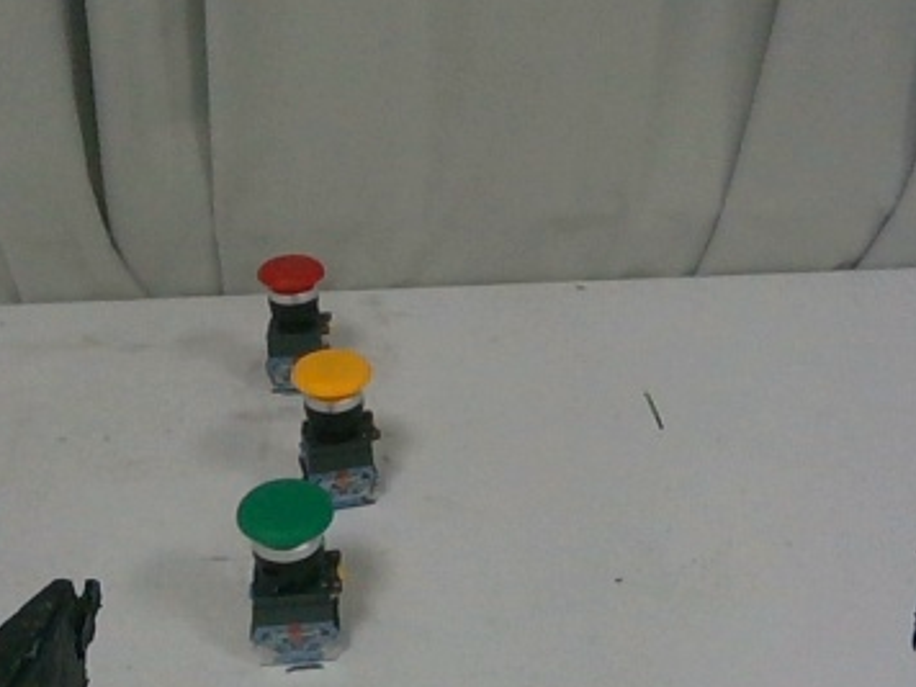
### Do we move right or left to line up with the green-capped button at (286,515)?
For the green-capped button at (286,515), it's left.

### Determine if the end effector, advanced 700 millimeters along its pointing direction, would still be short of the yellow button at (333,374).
No.

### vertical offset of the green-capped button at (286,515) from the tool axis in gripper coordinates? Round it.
Move the gripper 19 centimeters down.

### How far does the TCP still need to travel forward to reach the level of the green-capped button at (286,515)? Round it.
24 centimeters more.

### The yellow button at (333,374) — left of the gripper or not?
Yes.

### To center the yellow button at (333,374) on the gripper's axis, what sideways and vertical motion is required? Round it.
It's 3 centimeters left and 18 centimeters down in the gripper's frame.

